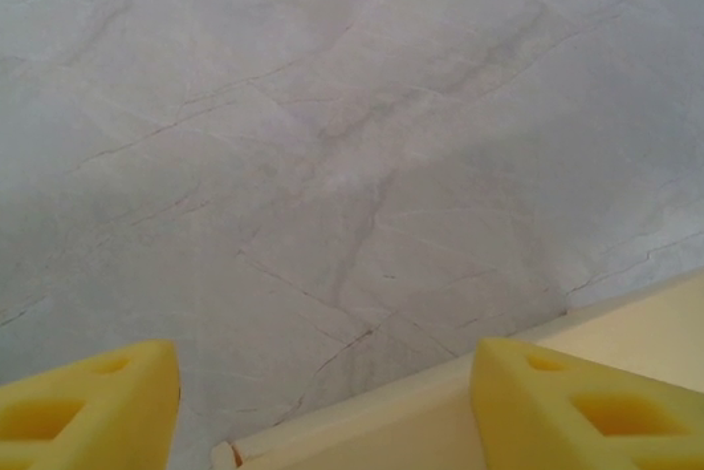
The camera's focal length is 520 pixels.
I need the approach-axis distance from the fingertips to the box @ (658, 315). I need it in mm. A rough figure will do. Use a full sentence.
The fingertips would come level with the box @ (658, 315) after a forward move of 19mm.
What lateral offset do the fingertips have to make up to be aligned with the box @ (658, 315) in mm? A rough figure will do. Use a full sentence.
Lining my fingers up with the box @ (658, 315) takes a sideways move of 73mm right.
